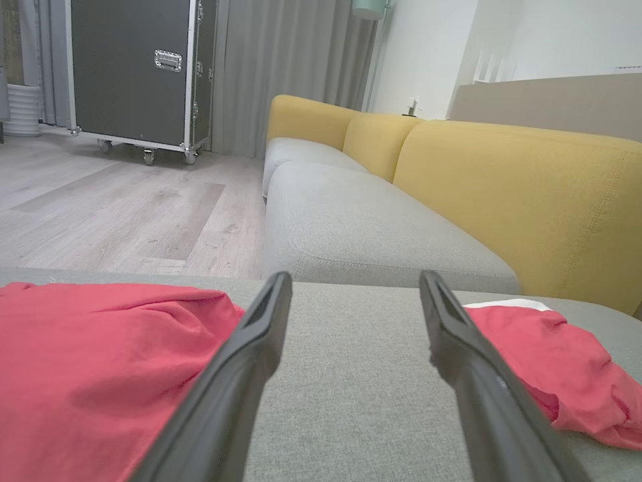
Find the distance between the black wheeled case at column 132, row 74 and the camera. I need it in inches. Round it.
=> 86 inches
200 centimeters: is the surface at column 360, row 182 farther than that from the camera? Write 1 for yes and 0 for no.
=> 0
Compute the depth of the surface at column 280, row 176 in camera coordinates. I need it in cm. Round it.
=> 127 centimeters
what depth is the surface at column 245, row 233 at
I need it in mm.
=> 1530 millimeters
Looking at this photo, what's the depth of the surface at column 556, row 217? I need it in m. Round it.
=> 0.70 meters
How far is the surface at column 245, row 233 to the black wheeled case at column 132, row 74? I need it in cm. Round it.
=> 147 centimeters
